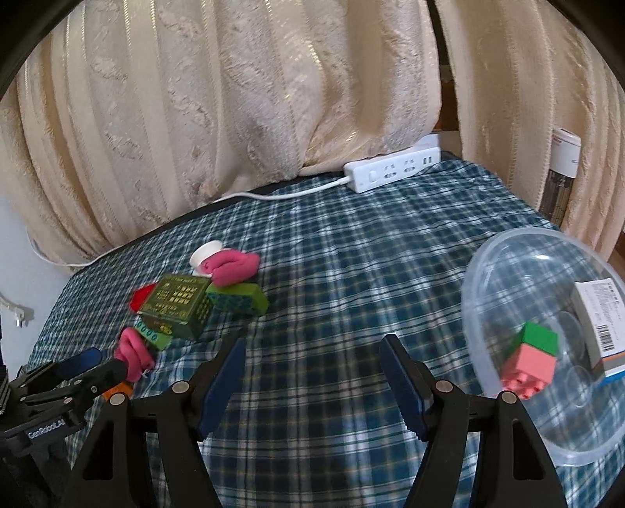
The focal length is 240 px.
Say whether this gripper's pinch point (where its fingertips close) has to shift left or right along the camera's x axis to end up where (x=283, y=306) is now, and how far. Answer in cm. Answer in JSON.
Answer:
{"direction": "left", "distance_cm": 3.0}

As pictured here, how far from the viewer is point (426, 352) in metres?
0.159

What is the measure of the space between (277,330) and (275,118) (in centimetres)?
30.4

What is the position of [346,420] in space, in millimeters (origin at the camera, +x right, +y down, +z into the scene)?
(22, 97, 140)

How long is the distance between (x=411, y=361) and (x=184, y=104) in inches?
19.55

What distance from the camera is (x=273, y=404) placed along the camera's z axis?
158 millimetres

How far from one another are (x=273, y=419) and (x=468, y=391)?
0.140m

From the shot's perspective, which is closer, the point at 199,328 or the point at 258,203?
the point at 199,328

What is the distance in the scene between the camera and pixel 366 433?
0.129m

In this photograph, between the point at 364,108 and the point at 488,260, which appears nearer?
the point at 488,260

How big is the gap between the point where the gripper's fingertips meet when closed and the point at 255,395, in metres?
0.082

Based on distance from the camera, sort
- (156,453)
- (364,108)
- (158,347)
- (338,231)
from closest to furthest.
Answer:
(156,453), (158,347), (338,231), (364,108)

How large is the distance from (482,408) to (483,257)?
147 mm

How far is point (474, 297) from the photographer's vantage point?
143 millimetres

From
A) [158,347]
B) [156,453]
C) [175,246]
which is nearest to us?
[156,453]

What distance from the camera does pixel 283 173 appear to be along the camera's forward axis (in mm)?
407

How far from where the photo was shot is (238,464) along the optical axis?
0.413 feet

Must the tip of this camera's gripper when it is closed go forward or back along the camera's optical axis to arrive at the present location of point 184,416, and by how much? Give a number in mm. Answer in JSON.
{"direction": "back", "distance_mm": 69}

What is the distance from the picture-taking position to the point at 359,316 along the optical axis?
0.197 metres

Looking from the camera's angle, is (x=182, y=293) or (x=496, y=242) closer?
(x=496, y=242)

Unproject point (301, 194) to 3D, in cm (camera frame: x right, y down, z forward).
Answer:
(-2.0, -12.5, 36.1)

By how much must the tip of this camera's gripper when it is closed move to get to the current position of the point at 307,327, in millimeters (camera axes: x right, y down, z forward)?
(-6, 8, 72)

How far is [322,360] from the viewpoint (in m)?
0.177

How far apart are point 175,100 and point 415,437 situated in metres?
0.561

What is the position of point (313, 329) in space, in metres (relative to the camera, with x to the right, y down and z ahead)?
(-0.001, 0.045, 0.199)

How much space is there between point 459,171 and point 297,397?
0.430 m

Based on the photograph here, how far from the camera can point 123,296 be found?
32.1 centimetres
